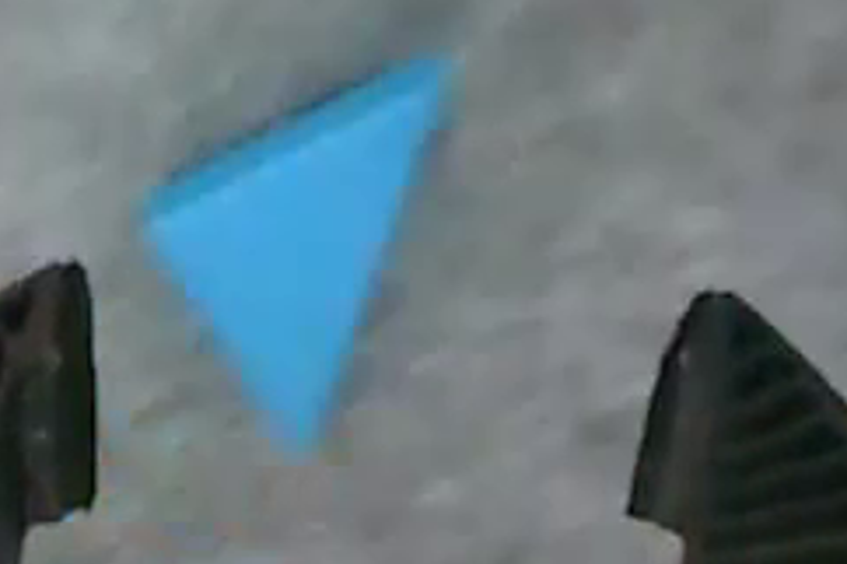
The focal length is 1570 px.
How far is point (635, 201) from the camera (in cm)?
16.9
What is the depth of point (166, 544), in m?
0.185
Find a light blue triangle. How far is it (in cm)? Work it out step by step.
Position in the image: (274, 232)
Opposite edges: (171, 183), (378, 259)
Size in the image = sqrt((378 - 171)^2 + (259 - 183)^2) = 221 px
Real size: about 2.3 cm
Depth = focal length * real size / size in the image = 1570 * 2.3 / 221 = 16.3 cm
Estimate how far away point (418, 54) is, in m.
0.163
